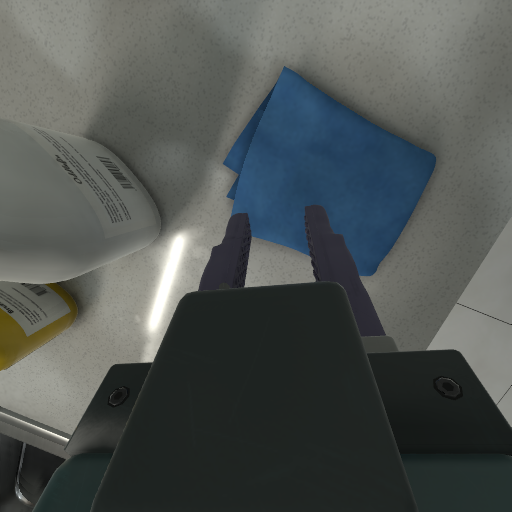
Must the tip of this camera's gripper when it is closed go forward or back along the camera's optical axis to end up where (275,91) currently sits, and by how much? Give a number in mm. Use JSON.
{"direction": "forward", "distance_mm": 29}

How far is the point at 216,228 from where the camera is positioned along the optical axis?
250 millimetres

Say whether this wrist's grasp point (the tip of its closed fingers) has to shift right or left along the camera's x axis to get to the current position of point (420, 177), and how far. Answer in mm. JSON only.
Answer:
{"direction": "right", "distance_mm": 107}

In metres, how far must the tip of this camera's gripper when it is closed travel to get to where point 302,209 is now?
0.058

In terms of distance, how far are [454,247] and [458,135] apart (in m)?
0.089

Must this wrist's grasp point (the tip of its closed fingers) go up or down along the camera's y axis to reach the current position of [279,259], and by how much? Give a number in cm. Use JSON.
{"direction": "down", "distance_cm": 2.4}

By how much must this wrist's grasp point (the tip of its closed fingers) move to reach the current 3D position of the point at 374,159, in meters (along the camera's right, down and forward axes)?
(0.074, -0.050, 0.034)

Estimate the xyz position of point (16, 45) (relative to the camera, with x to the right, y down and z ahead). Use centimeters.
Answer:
(-19.9, -17.5, 23.0)

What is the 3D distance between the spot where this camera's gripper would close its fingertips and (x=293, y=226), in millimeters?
58

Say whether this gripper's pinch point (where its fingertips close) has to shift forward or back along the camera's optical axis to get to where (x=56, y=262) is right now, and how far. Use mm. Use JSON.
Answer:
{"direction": "back", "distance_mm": 23}

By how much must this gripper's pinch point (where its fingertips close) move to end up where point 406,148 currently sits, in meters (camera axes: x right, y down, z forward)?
(0.093, -0.055, 0.028)

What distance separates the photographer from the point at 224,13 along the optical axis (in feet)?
0.687

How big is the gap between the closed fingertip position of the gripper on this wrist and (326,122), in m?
0.091

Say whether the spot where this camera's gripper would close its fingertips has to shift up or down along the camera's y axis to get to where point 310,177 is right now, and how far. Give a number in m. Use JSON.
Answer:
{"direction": "up", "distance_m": 0.040}

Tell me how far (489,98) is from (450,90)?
2.9cm

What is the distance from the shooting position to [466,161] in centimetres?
21.7

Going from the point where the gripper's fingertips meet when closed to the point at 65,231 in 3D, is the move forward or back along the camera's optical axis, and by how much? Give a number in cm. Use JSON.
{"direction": "back", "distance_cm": 2.3}

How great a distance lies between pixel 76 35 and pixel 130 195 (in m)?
0.141

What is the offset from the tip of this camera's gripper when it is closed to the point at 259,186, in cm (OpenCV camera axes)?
(-1.0, -3.4, 5.0)

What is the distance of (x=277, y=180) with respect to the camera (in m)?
0.215
